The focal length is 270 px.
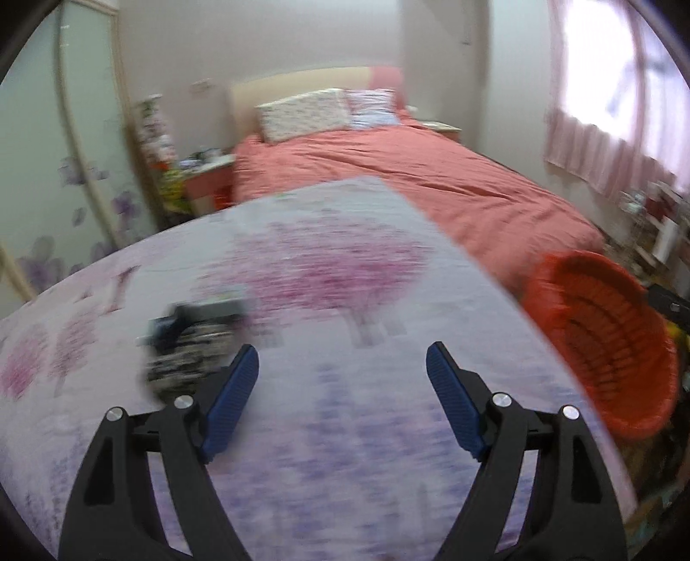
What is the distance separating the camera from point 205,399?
73 millimetres

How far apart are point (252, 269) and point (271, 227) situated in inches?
3.11

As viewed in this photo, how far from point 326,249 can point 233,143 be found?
2.064 meters

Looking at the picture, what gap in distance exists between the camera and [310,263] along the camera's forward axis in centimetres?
26.1

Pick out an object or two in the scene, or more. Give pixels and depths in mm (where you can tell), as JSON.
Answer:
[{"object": "flowered tablecloth", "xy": [327, 268], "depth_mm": 255}, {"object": "red bin", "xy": [603, 341]}, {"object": "dark crumpled wrapper", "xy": [189, 345], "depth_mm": 143}]

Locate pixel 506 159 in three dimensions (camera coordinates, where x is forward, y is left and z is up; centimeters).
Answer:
(226.8, -176.9, 133.9)

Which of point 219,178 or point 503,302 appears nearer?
point 503,302

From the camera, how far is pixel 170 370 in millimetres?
125

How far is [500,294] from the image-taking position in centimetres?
21.0

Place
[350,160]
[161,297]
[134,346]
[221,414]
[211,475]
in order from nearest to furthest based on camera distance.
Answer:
[221,414]
[211,475]
[134,346]
[161,297]
[350,160]

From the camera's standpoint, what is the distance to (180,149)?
164.1 centimetres

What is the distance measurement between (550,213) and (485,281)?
0.931 meters

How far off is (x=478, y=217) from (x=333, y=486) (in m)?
0.856

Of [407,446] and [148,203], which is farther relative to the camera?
[148,203]

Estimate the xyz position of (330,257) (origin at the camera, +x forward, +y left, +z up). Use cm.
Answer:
(26.7, 1.3, 2.5)

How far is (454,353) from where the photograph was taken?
176mm

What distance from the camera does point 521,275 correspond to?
586mm

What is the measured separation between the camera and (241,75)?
1.457 meters
